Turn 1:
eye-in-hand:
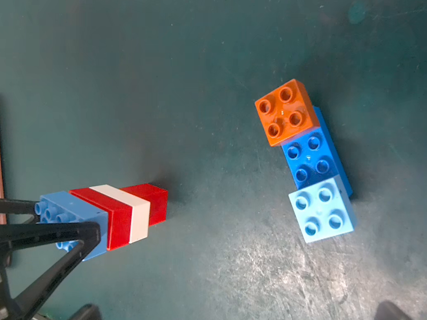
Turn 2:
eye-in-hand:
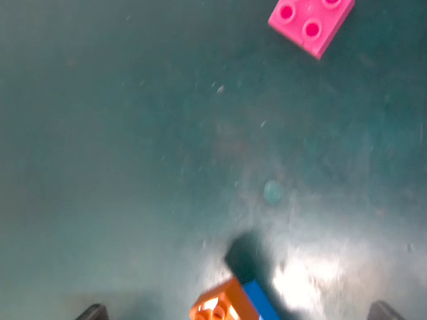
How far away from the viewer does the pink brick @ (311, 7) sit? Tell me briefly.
Looks like 145 millimeters.
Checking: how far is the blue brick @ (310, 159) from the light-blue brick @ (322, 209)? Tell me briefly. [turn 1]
About 37 millimeters, straight-line.
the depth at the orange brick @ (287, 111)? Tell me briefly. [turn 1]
182 millimeters, roughly.
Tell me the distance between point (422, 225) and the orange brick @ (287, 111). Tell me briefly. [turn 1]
Roughly 113 millimeters.
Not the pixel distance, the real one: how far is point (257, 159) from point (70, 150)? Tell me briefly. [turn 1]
Estimated: 280 millimeters.
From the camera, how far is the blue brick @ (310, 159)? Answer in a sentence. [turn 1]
The camera is 194 millimeters from the blue brick @ (310, 159).
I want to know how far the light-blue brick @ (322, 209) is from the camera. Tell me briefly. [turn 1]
Looks like 172 millimeters.
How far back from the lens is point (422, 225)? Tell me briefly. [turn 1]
176 millimeters from the camera.
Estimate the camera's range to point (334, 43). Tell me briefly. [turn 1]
Around 201 millimeters.
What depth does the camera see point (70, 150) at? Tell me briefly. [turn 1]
393 millimeters, roughly.
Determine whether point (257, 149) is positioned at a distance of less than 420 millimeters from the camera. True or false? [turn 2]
true
